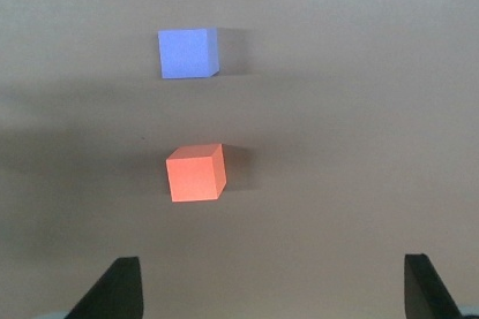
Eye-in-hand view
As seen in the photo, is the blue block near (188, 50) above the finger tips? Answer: Yes.
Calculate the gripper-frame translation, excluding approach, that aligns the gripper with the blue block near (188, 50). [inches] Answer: Left: 5.0 inches, up: 3.0 inches.
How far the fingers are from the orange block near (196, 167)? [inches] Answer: Approximately 17.6 inches.
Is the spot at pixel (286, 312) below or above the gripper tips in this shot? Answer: Below.
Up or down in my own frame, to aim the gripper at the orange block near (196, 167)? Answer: Down.
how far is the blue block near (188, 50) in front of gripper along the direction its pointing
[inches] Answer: Approximately 15.9 inches.
